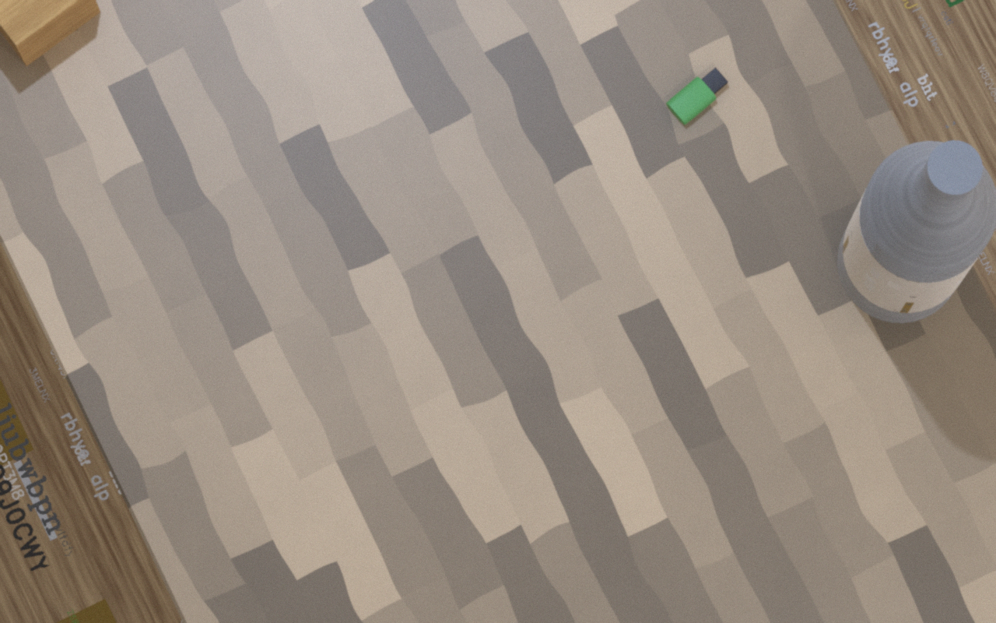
the USB stick at [696, 96] camera distance (metres) = 2.49
spatial distance the spot at [537, 445] to the spot at [89, 10] (metres) = 0.38
Euclidean distance the bottle at [917, 230] to the USB stick at [696, 96] (metres) = 0.27
distance from camera to the bottle at [917, 230] (metres) = 2.27
depth of the spot at [958, 216] (metres) = 2.25
